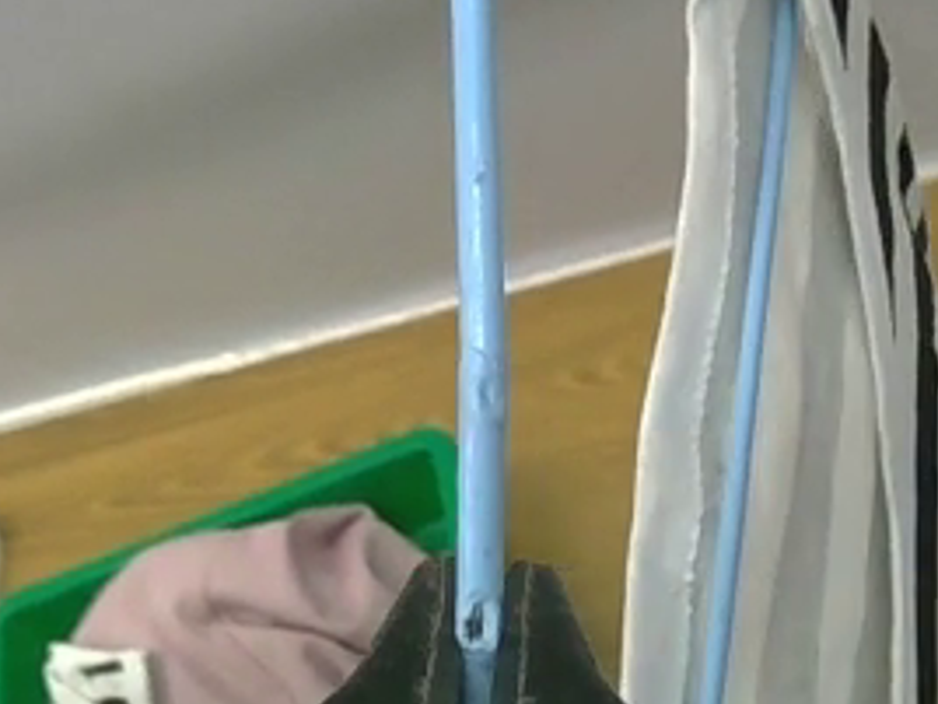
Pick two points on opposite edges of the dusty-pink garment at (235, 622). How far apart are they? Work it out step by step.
True size ≈ 11.5 cm
Edge pixels: (158, 703), (345, 509)
Size in pixels = √((345 - 158)² + (703 - 509)²) = 269 px
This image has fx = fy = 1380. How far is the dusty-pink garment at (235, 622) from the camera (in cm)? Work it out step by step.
Distance = focal length · true size / size in pixels = 1380 · 11.5 / 269 = 59.0 cm
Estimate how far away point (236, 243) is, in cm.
69.3
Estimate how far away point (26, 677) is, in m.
0.640
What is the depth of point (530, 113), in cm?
62.8
